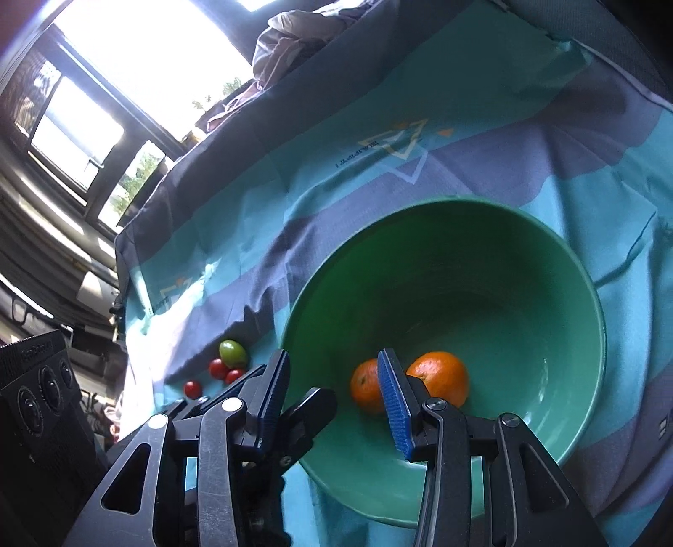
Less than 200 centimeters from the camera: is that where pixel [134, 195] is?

Yes

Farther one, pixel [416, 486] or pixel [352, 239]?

pixel [352, 239]

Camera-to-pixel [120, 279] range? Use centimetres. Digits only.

60.6

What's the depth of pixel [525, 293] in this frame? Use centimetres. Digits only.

15.1

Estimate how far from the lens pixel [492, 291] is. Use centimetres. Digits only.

18.1

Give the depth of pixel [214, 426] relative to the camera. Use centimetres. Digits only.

6.5

